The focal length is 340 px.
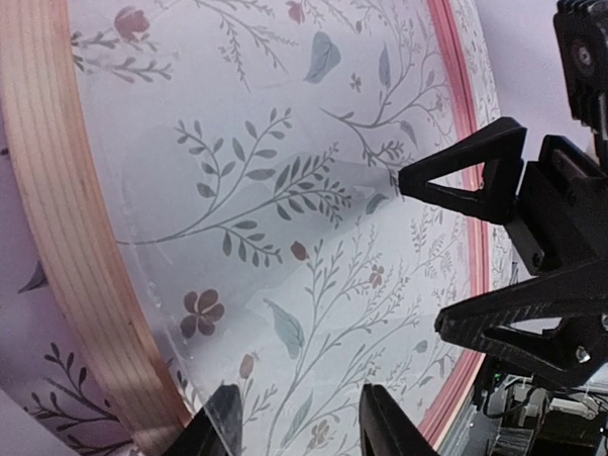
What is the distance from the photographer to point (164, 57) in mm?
91

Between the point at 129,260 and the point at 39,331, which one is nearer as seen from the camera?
the point at 39,331

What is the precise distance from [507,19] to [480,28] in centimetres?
7.8

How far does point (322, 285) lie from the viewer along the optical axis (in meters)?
0.15

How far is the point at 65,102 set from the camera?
0.189ft

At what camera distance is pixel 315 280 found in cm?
14.5

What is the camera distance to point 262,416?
0.12m

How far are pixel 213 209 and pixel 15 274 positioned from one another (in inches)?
2.49

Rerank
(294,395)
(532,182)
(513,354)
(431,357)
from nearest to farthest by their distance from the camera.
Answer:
(513,354) < (294,395) < (532,182) < (431,357)

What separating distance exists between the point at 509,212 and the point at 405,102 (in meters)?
0.10

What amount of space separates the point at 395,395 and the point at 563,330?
128 mm

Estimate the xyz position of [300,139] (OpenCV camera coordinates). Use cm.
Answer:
(-0.1, -3.6, 13.6)

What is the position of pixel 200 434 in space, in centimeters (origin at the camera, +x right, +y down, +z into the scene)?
(-2.3, 4.7, 6.6)

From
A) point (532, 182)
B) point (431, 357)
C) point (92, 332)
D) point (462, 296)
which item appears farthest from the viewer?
point (462, 296)

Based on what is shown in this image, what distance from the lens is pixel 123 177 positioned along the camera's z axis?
0.09 meters

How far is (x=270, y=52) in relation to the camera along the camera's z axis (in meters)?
0.12

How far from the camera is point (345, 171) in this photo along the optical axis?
0.520 feet

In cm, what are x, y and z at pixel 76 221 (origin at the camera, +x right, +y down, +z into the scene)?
(-4.7, -0.1, 6.1)

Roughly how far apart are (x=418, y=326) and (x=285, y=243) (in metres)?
0.14

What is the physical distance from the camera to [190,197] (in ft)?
0.33

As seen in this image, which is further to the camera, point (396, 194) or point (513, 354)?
point (396, 194)

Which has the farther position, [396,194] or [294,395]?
[396,194]

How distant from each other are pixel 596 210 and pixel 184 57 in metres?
0.17
